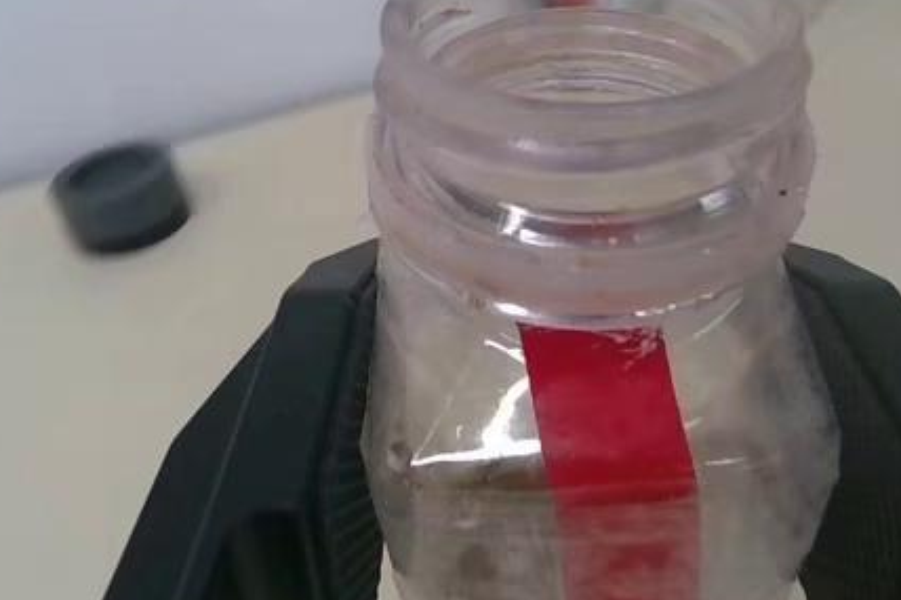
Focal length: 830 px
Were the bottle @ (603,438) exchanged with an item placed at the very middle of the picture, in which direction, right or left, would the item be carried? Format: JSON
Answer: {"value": "right"}
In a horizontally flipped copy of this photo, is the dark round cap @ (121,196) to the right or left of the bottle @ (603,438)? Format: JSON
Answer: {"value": "right"}
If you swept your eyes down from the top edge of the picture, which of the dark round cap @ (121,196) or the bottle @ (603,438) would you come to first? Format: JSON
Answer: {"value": "the dark round cap"}
